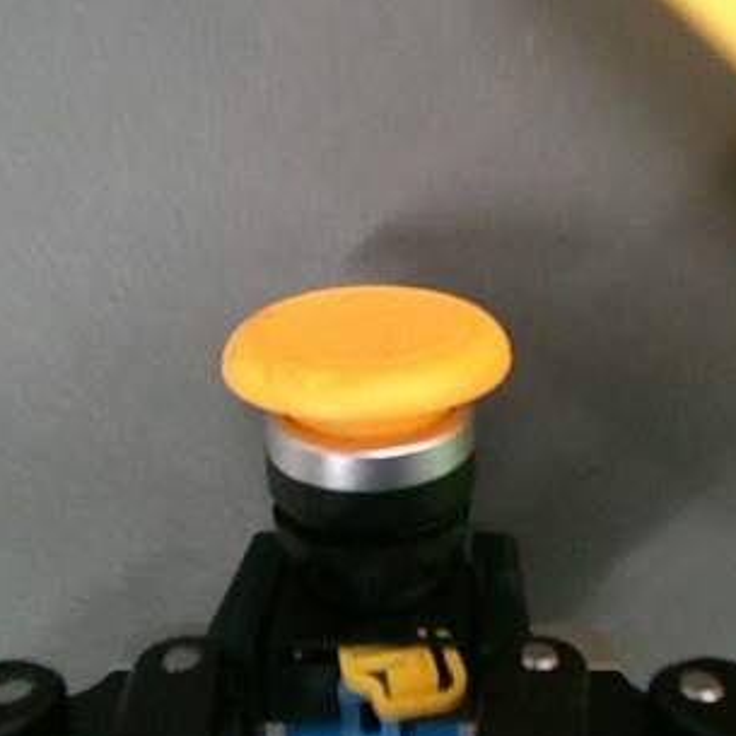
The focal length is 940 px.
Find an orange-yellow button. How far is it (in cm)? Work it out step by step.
Pixel: (365, 363)
Endpoints: (223, 364), (507, 364)
Size in pixels = 507 - 223 = 284 px
True size ≈ 3.8 cm
Depth = focal length × true size / size in pixels = 940 × 3.8 / 284 = 12.6 cm
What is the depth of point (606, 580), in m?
0.169
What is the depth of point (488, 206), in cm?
15.1
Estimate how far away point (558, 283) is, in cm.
15.5
